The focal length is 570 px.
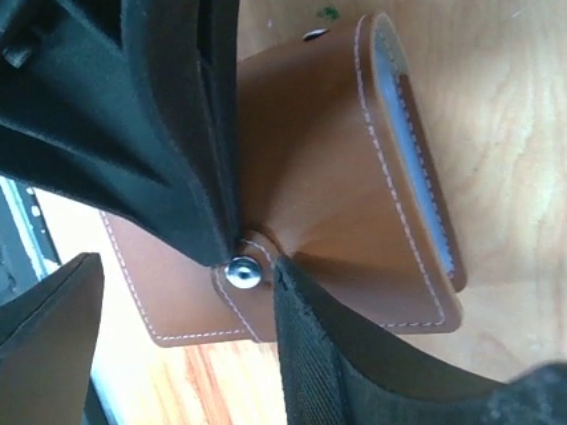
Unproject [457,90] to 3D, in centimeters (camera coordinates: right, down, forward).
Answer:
(4.0, -2.9, 13.9)

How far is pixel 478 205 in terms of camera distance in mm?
147

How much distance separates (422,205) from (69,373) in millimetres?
86

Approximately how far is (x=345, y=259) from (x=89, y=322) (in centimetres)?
6.4

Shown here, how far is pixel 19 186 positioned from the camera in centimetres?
24.6

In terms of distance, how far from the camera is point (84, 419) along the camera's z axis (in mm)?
272

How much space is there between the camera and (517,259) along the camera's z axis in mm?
148

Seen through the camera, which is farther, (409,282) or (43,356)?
(409,282)

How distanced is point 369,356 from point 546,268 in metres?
0.08

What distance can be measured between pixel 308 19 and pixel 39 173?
0.08 m

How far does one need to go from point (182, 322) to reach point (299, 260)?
0.05m

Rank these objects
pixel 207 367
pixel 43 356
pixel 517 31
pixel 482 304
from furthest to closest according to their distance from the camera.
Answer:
pixel 207 367
pixel 482 304
pixel 517 31
pixel 43 356

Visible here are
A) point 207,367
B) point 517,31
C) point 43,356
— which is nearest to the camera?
point 43,356

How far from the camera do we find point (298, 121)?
137mm

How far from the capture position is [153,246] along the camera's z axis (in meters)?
0.17

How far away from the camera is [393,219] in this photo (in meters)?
0.14

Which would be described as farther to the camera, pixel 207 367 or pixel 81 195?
pixel 207 367

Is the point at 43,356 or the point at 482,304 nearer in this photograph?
the point at 43,356

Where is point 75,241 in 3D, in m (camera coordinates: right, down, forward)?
(-0.089, 0.012, 0.236)

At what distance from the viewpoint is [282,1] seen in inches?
5.95

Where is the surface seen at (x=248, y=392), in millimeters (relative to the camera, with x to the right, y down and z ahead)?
(-13, 67, 216)

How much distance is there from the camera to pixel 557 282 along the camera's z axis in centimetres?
14.5

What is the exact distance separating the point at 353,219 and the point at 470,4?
54 mm
